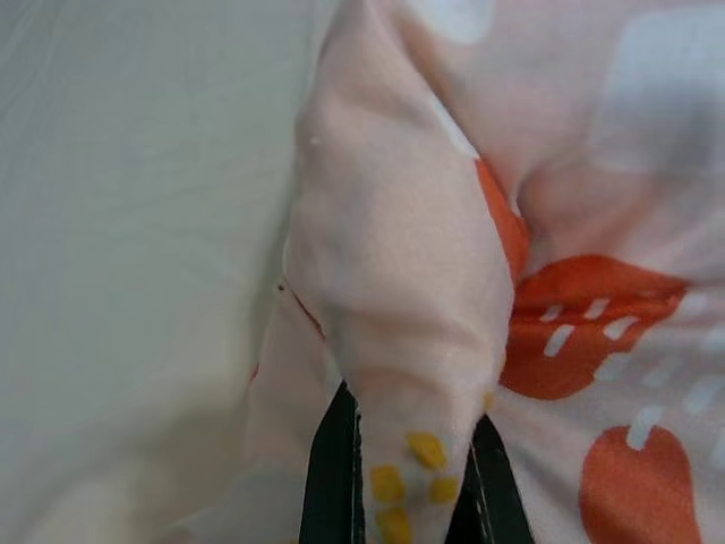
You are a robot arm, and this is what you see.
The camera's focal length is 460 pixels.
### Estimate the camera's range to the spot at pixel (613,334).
about 10.1 centimeters

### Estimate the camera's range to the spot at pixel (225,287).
about 23.3 centimeters

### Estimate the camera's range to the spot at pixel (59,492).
about 19.2 centimeters

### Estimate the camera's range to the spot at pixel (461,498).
about 6.3 centimeters

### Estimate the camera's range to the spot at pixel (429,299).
about 6.3 centimeters

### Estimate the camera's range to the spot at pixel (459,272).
about 6.3 centimeters

